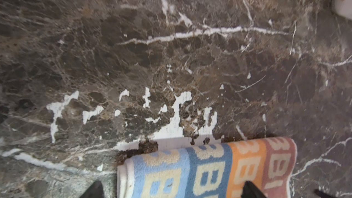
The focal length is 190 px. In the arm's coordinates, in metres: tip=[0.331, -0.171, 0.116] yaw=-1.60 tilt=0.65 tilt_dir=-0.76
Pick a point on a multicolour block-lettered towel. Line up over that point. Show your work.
Multicolour block-lettered towel: at (199, 193)
Spot straight below the gripper: (121, 139)
Offset right in the picture ≈ 0.085 m
Offset up in the picture ≈ -0.064 m
Picture right, in the arm's axes = (cos(yaw), sin(yaw)) = (cos(-1.60), sin(-1.60)) = (-0.029, -1.000)
Picture up, in the arm's axes = (-sin(yaw), cos(yaw)) = (1.000, -0.029)
Move = offset right × picture right + offset up × picture up = 0.085 × (-0.029, -1.000) + (-0.064) × (1.000, -0.029) = (-0.066, -0.083) m
New position = tip + move = (0.331, -0.171) + (-0.066, -0.083) = (0.265, -0.254) m
Distance to move = √((-0.066)² + (-0.083)²) = 0.106 m
Lined up already (within 0.02 m)? 0.106 ≥ 0.02, so no
